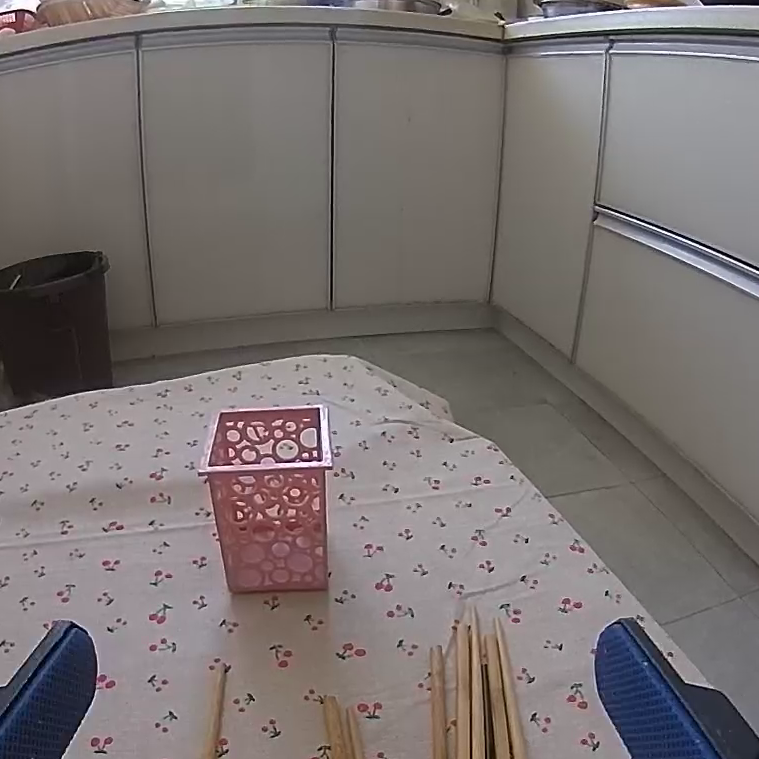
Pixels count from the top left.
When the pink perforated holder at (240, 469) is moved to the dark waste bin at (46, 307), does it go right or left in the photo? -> left
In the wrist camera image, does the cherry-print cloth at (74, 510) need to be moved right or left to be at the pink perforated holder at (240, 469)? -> right
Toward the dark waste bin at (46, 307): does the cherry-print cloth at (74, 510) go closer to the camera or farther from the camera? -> farther
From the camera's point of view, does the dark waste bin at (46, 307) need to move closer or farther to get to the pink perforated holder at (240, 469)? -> closer
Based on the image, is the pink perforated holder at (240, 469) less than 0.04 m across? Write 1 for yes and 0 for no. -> 0
